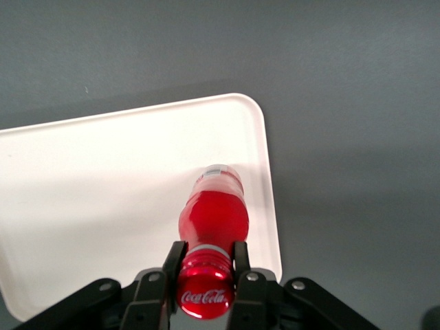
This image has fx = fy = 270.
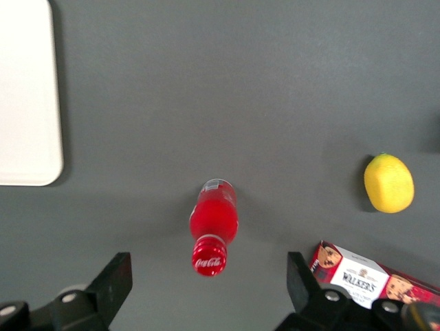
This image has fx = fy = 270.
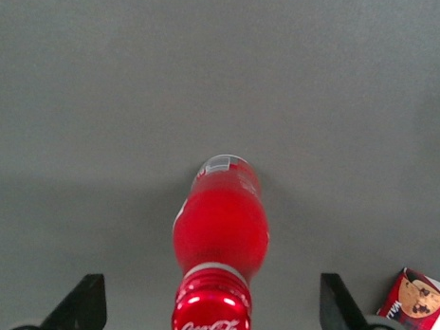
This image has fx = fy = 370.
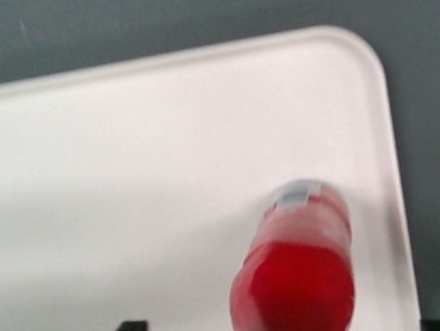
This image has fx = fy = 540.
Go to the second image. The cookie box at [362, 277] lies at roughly 37.3 cm from the camera.
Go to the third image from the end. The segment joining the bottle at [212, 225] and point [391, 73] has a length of 32.8 cm.
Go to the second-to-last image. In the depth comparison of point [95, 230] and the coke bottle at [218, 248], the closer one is the coke bottle at [218, 248].
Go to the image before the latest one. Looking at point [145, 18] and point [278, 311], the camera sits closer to point [145, 18].
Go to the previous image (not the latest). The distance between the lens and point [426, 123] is 29.2 cm.
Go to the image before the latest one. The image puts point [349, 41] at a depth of 28.0 cm.
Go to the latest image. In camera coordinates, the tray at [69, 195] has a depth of 35.0 cm.
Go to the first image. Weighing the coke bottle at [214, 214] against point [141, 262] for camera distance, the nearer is the coke bottle at [214, 214].
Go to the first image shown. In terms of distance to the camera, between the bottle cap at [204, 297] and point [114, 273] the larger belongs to point [114, 273].
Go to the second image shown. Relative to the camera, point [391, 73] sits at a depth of 36.7 cm.
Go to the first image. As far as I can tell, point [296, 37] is 30.6 cm from the camera.
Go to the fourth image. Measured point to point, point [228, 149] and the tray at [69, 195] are 10.3 cm apart.
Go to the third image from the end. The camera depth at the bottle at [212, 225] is 25.7 cm.
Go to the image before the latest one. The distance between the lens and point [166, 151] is 30.0 cm.
